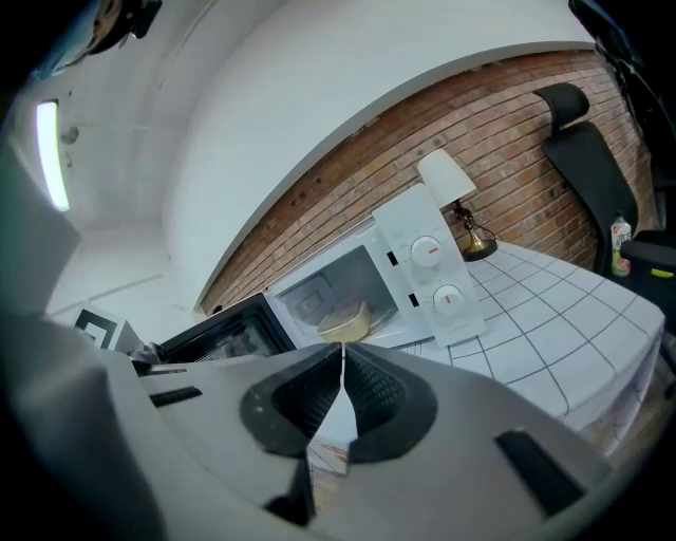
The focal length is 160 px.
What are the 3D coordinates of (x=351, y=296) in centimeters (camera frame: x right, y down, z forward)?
(3.9, 11.4, 60.8)

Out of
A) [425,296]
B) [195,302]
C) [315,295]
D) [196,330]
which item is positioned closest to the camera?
[425,296]

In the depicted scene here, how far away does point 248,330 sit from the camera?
33.9 centimetres

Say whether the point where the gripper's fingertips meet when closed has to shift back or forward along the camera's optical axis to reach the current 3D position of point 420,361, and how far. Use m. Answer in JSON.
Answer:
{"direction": "back", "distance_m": 0.035}

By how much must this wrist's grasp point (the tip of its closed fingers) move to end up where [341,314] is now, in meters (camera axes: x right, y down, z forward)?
(0.008, 0.061, 0.267)

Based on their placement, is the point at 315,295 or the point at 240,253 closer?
the point at 315,295

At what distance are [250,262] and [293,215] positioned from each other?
1.841 feet

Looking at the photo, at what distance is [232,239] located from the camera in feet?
3.027

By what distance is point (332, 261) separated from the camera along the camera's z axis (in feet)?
0.971

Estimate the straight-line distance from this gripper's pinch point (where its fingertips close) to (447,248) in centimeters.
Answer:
17.9

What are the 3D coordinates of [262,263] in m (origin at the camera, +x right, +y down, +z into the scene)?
(-0.558, -0.024, 1.067)

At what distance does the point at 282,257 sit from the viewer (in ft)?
3.182

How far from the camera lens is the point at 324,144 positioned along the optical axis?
57.5 cm

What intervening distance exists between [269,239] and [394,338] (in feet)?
3.107

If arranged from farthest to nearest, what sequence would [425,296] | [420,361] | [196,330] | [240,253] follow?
[240,253], [196,330], [425,296], [420,361]

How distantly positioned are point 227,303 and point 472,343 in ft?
6.473

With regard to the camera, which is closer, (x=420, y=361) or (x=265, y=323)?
(x=420, y=361)

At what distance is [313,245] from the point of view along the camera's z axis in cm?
85.1

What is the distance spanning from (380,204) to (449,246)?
21.03 inches

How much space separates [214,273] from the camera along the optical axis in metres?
1.218

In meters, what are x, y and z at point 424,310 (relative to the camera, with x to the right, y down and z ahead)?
(0.124, 0.065, 0.220)

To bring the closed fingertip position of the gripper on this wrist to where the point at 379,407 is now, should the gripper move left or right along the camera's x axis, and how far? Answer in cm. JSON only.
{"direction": "right", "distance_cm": 2.7}

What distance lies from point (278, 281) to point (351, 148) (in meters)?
0.666

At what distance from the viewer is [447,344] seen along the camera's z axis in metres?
0.216

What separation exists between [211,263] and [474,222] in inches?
67.05

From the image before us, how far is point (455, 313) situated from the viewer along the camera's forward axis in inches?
7.27
